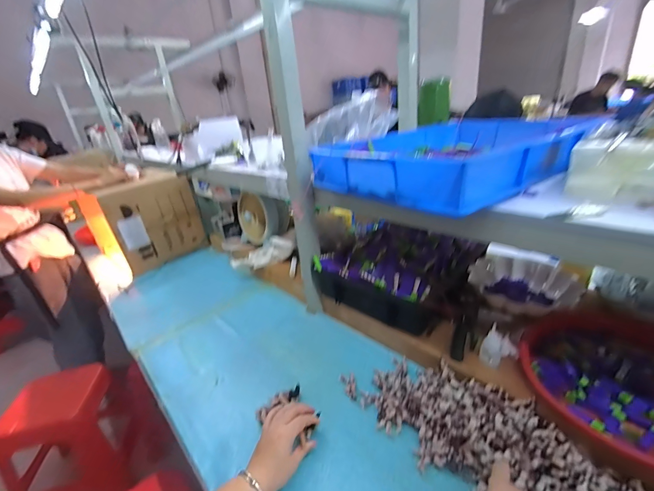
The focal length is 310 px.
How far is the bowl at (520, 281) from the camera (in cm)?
72.9
